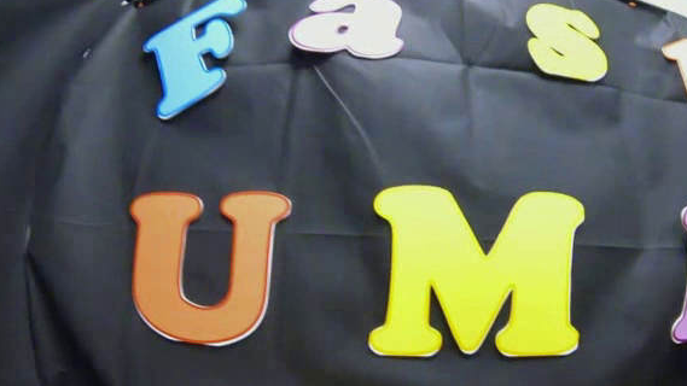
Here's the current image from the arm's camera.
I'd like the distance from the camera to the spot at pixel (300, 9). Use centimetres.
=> 74.1 centimeters.
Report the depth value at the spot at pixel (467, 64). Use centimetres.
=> 67.2 centimeters.
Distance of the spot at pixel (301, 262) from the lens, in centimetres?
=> 57.9 centimeters.
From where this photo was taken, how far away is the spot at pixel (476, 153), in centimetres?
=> 60.6 centimeters.
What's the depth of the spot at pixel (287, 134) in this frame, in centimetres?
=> 65.7 centimeters.
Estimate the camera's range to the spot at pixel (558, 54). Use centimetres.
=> 66.5 centimeters.
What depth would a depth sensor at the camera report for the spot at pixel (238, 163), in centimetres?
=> 64.8 centimeters.
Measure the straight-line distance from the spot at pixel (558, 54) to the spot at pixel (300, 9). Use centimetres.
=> 53.5 centimeters.
